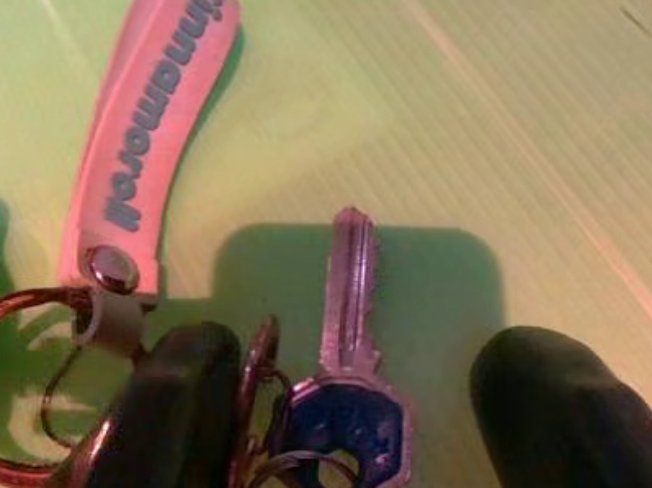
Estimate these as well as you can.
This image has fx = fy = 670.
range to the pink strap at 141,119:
121 mm.
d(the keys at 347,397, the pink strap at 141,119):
62 mm.
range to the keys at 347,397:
101 mm.
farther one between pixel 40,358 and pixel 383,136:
Pixel 383,136.
